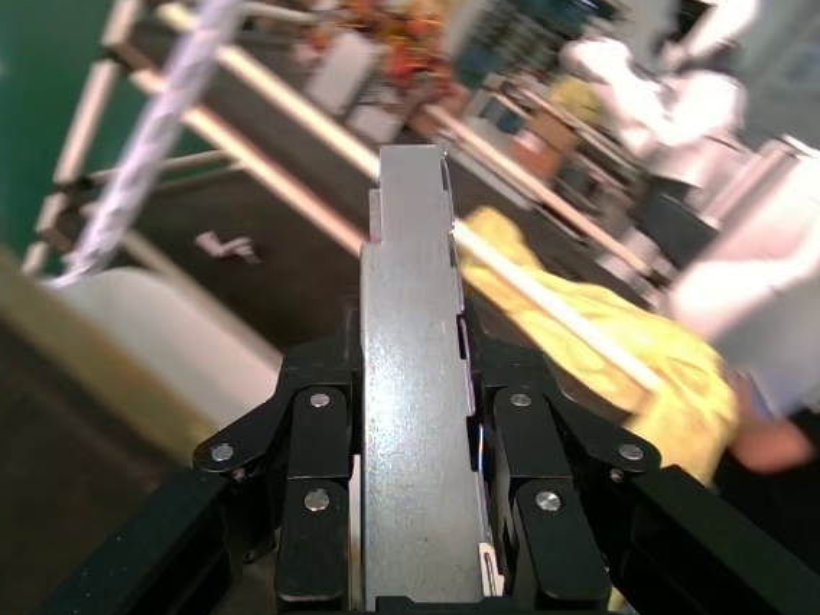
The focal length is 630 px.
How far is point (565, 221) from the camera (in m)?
1.589
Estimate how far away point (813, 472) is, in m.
1.203
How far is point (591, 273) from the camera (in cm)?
145.9
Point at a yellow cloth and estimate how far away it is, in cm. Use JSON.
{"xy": [686, 415], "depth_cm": 87.8}
